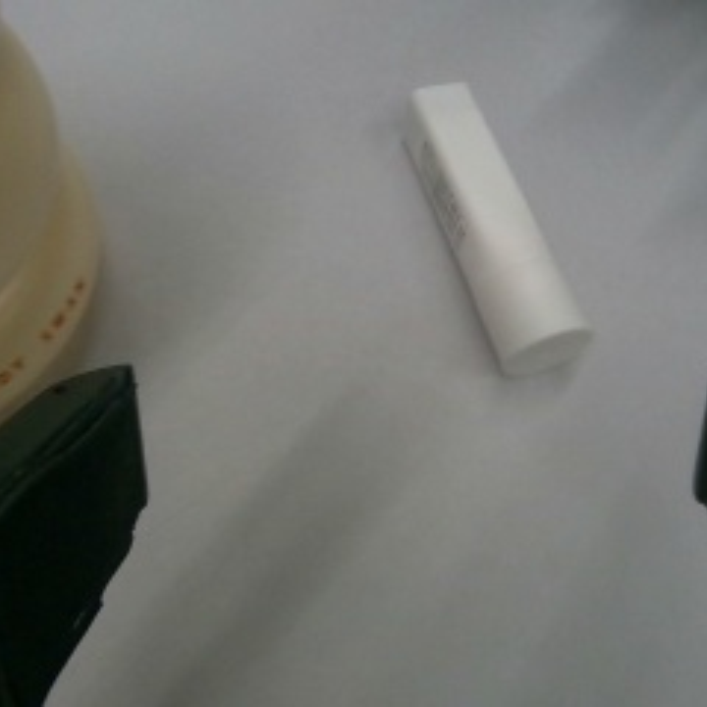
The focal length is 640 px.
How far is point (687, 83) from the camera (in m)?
0.231
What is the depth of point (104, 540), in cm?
8.2
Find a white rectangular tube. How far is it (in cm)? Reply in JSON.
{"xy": [534, 319], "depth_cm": 15.8}
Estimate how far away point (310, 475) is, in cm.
15.8
